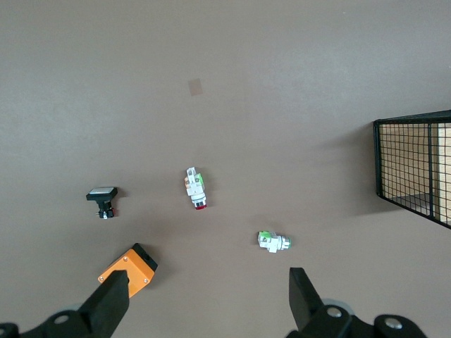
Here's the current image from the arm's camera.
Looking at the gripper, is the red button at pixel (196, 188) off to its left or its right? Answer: left
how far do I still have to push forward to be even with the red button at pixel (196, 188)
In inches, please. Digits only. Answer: 14.2
